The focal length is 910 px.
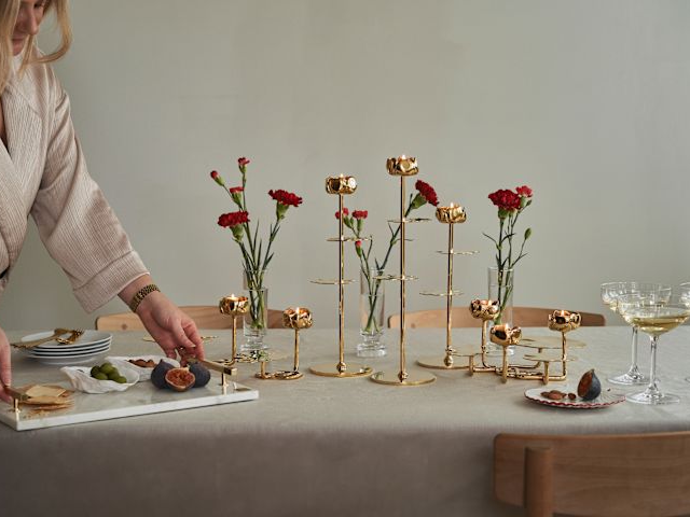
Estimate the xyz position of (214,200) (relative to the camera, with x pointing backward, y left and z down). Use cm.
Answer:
(-323, 47, -21)

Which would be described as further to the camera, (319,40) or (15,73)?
(319,40)

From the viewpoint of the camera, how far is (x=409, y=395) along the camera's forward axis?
1.61m

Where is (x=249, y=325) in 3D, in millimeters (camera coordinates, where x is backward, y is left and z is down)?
(-1938, 204, 144)

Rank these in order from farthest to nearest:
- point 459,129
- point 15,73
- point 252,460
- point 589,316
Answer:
point 459,129 > point 589,316 > point 15,73 > point 252,460

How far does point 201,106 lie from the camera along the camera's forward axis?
3.20 meters

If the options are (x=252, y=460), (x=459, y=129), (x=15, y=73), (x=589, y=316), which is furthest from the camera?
(x=459, y=129)

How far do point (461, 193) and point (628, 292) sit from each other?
1.55 m

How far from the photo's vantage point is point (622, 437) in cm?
125

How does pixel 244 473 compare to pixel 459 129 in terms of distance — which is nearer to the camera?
pixel 244 473

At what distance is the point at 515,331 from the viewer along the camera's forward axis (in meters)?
1.69

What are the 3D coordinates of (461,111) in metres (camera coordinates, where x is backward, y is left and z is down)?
(-3.22, -0.42, -0.52)

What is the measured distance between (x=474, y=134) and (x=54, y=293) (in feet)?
5.28

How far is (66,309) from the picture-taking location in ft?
10.7

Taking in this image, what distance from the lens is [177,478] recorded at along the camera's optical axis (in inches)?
55.3

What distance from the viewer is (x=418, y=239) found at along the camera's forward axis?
3269 millimetres

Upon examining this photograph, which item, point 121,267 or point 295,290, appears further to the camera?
point 295,290

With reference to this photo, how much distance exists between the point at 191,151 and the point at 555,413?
6.65ft

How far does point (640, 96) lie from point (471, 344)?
157 cm

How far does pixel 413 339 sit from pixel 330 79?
4.35 feet

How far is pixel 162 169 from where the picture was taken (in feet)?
10.5

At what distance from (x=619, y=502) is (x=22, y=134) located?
1.39m

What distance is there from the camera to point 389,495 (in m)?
1.43
